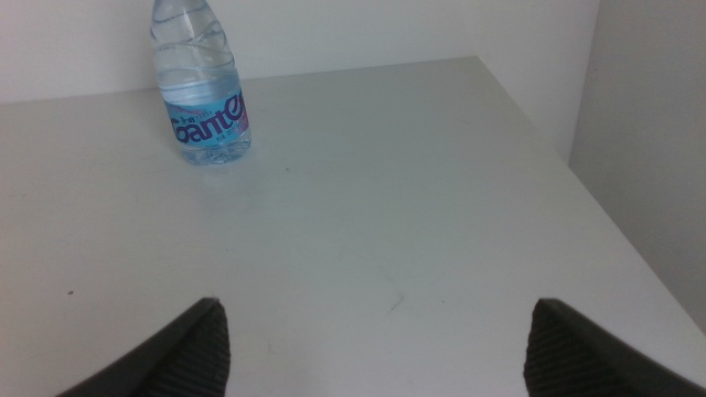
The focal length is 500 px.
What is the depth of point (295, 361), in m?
0.28
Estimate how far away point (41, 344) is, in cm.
29.7
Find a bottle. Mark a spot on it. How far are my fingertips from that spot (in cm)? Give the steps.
Where the fingertips would meet: pixel (376, 335), depth ~ 11.9 cm
Bottle: pixel (194, 64), depth ~ 40.8 cm
Forward = object depth - fingertip depth = 40.8 - 11.9 = 28.9 cm
Right of the fingertips ~ -13.0 cm
Down from the fingertips ~ -14.3 cm
Total distance = sqrt(forward**2 + right**2 + down**2) = sqrt(28.9**2 + (-13.0)**2 + (-14.3)**2) = 34.8 cm
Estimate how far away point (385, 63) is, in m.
0.65
